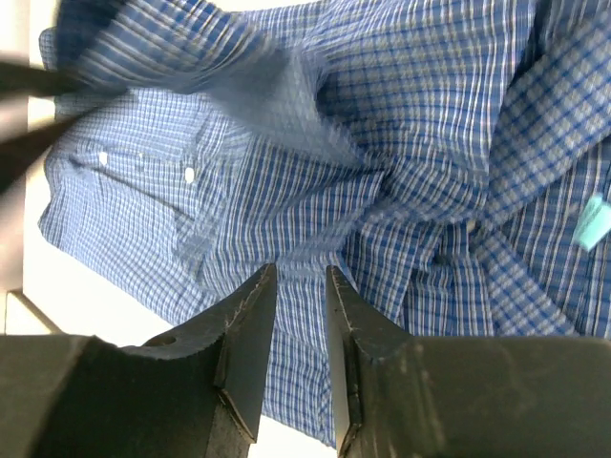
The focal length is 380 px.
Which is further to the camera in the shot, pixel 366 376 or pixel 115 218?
pixel 115 218

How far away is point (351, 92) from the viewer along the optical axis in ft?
0.720

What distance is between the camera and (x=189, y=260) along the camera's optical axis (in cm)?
32.7

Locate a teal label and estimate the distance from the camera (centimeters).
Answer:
(595, 225), 16.3 centimeters

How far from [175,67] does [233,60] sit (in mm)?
26

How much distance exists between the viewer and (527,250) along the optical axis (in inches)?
7.44

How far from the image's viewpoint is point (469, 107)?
175 mm

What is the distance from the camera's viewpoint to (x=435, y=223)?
19.7 centimetres

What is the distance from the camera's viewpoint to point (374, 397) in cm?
5.5

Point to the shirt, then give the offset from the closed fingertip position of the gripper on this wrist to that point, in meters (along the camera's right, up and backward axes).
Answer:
(431, 115), offset (0.068, 0.077, -0.048)

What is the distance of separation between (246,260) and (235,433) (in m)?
0.164

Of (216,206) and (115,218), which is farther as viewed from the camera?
(115,218)

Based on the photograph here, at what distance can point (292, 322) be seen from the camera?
0.244 m

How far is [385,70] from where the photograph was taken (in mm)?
201

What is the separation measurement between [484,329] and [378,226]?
0.076m

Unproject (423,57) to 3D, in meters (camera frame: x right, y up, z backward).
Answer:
(0.054, 0.084, -0.185)

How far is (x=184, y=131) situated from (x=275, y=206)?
0.518ft

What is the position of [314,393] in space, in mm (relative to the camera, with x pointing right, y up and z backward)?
(0, -117, -262)
